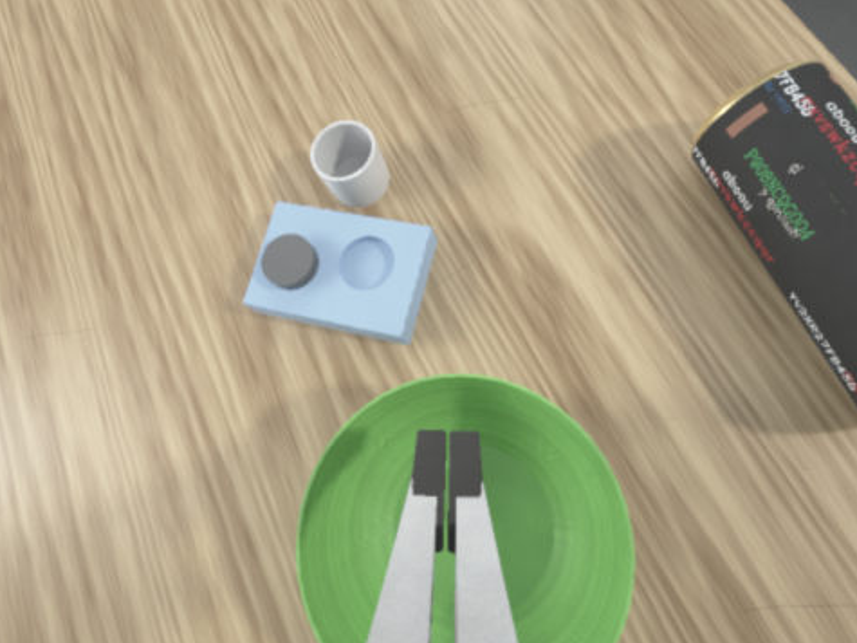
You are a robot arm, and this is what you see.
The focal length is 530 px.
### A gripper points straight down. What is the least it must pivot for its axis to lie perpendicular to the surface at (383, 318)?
0 deg

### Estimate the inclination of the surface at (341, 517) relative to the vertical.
27 deg

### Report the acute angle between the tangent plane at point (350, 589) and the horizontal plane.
62 deg

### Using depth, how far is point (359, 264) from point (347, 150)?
6.3 centimeters

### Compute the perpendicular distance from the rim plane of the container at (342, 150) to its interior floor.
2.5 centimeters

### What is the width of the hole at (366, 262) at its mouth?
2.6 centimeters

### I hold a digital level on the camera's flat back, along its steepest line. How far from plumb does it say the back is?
71 deg

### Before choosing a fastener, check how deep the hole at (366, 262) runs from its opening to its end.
0.5 centimeters

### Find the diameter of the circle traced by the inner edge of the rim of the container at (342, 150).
2.8 centimeters

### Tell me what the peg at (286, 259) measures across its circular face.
2.5 centimeters

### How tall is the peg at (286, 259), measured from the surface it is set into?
0.7 centimeters

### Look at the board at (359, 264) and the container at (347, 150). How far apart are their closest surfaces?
0.9 centimeters

